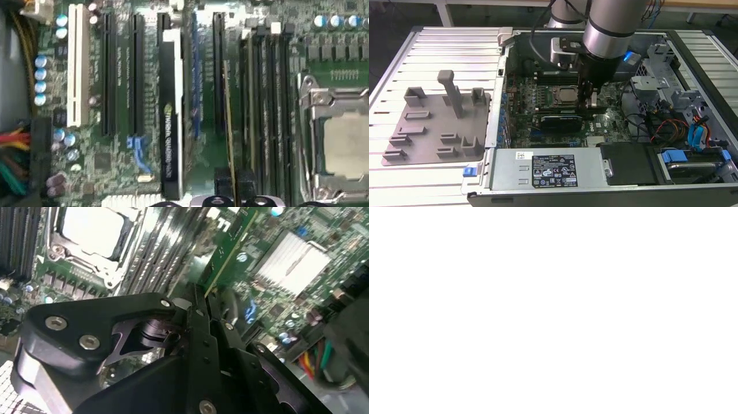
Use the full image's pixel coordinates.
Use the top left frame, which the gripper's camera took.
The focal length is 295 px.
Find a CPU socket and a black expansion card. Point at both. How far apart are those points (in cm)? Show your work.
CPU socket: at (352, 142), depth ≈ 21.2 cm
Black expansion card: at (171, 109), depth ≈ 14.9 cm
Offset in the image plane ≈ 12.6 cm
Depth offset = 21.2 − 14.9 = 6.3 cm
Distance = √(offset in the image plane² + depth offset²) = √(12.6² + 6.3²) = 14.1 cm
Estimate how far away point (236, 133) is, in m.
0.216
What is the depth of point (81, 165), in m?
0.212
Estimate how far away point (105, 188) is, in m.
0.211
